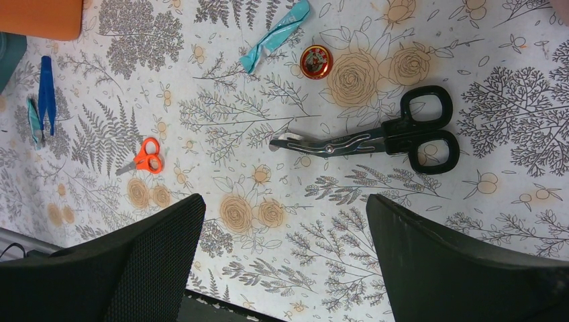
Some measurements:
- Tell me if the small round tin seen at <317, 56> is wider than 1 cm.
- Yes
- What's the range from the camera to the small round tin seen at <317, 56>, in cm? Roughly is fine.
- Roughly 22 cm
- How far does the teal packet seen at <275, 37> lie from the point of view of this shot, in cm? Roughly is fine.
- Roughly 23 cm
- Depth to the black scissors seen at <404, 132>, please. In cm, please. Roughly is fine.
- Roughly 21 cm
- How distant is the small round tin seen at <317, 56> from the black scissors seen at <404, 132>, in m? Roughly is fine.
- Roughly 0.09 m
